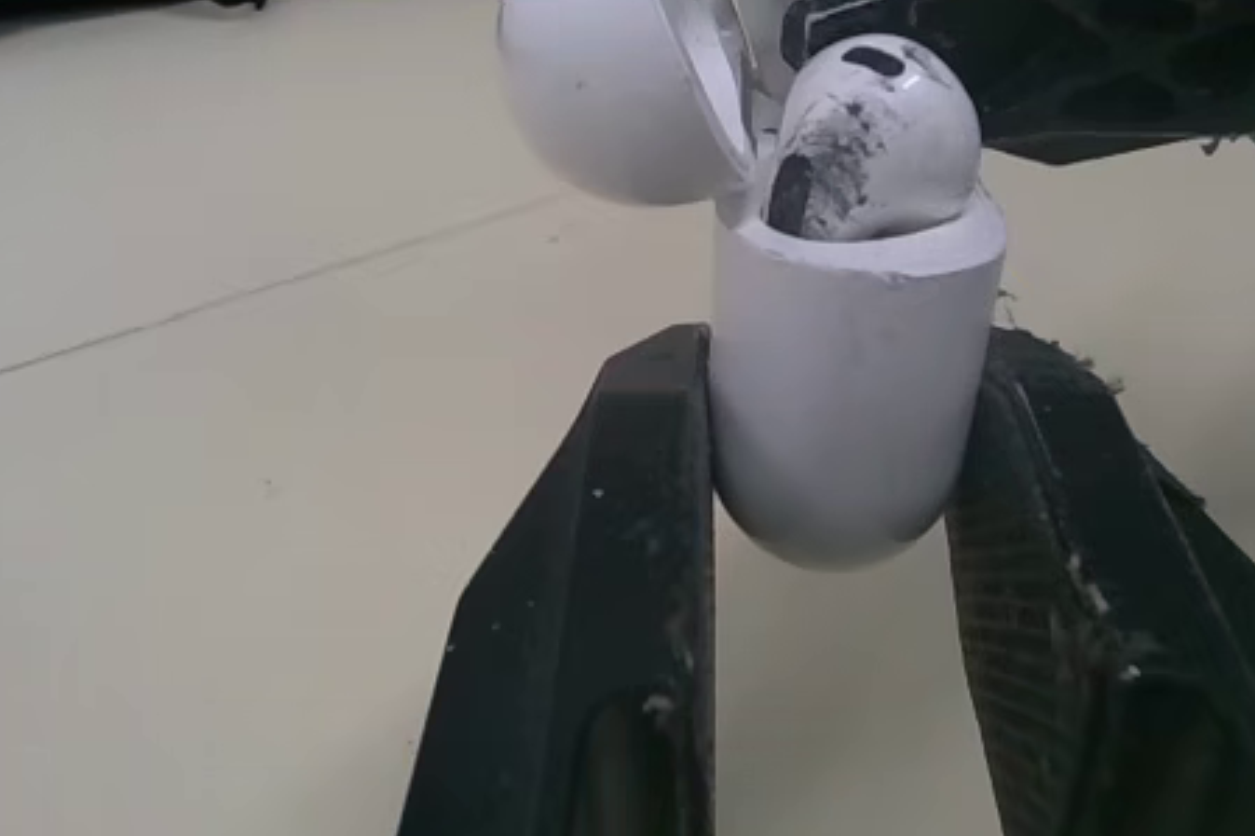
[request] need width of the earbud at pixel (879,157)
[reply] 0.013m
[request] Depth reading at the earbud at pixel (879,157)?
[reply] 0.072m
